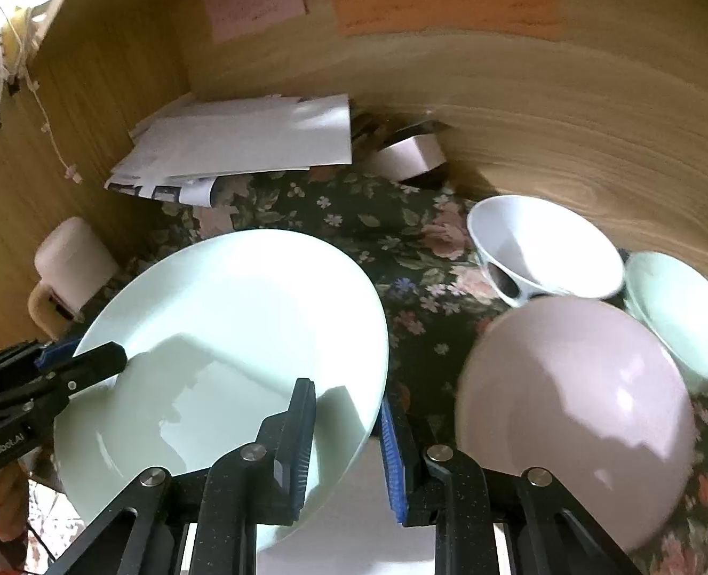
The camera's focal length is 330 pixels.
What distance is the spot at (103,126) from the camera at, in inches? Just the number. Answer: 11.3
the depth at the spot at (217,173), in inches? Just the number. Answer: 9.0
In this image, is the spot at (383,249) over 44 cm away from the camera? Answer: No.
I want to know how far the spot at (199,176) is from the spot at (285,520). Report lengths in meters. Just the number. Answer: 0.244
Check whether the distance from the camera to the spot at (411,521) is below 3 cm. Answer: No.
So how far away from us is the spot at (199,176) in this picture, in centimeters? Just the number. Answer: 22.9
